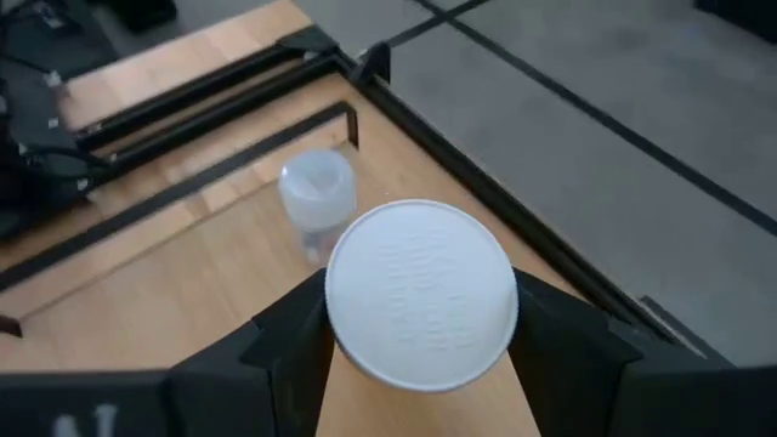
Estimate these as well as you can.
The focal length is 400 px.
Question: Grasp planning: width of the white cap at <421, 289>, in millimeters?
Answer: 43 mm

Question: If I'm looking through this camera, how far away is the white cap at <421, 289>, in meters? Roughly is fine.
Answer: 0.09 m

